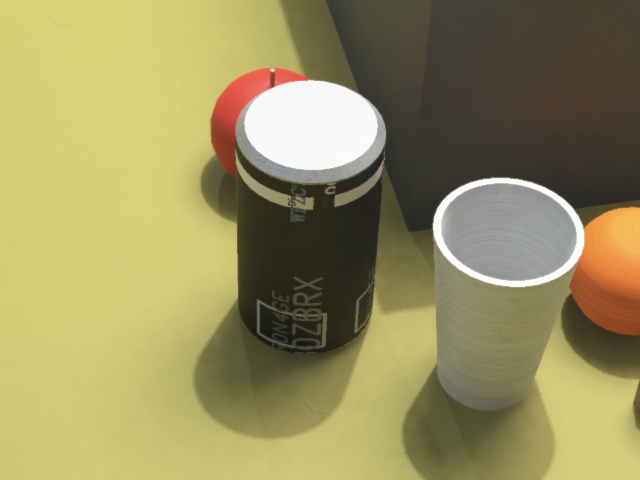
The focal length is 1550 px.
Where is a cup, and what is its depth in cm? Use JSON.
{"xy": [491, 312], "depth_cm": 66.4}
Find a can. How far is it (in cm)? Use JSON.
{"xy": [308, 215], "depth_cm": 67.1}
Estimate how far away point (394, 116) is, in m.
0.80
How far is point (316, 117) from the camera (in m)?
0.68
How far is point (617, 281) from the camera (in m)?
0.72
